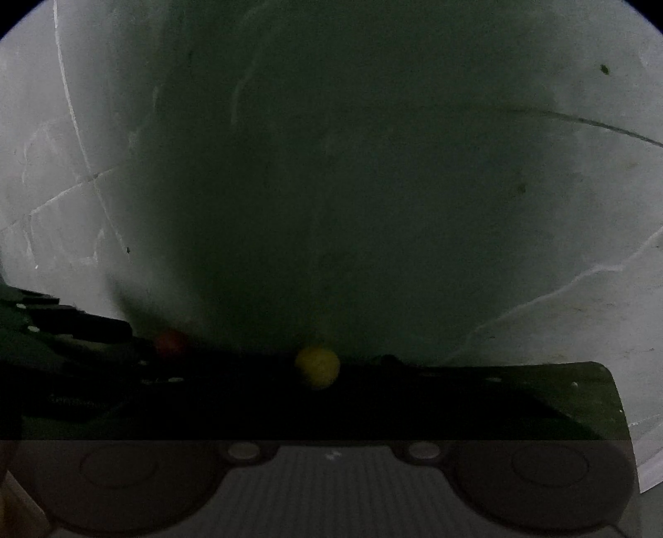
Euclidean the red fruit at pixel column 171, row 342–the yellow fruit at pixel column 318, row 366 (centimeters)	12
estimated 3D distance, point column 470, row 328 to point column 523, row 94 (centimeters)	12
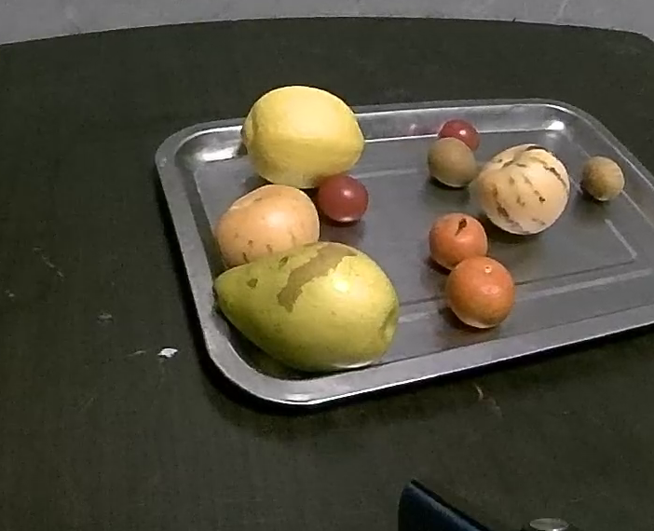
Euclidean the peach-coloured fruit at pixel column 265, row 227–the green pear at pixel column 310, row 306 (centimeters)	5
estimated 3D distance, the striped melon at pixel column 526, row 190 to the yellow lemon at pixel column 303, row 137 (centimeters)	12
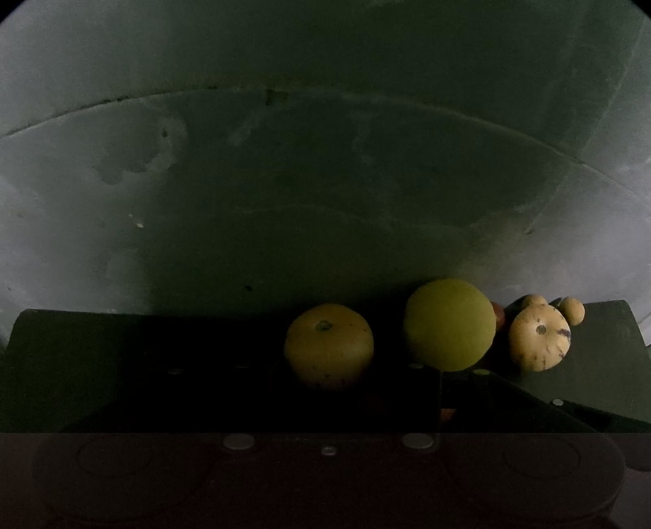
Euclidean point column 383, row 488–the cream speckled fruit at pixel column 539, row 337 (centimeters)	18
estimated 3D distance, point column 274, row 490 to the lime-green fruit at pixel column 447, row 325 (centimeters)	12
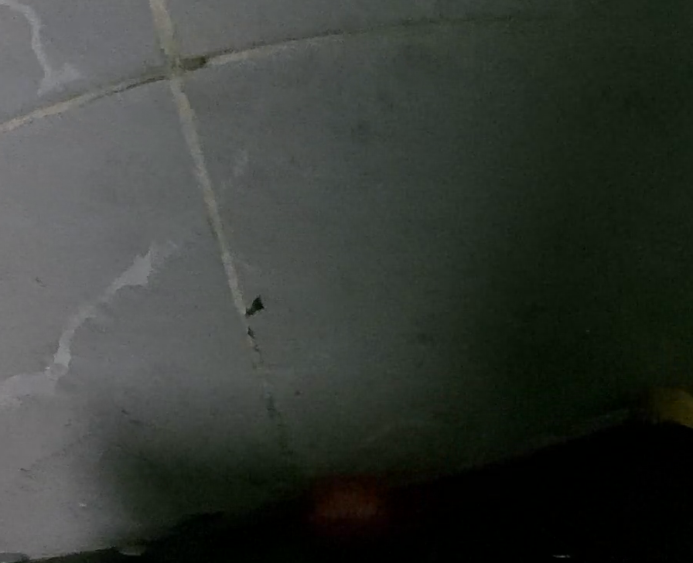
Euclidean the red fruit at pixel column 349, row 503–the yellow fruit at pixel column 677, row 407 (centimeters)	11
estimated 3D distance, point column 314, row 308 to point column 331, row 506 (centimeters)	6
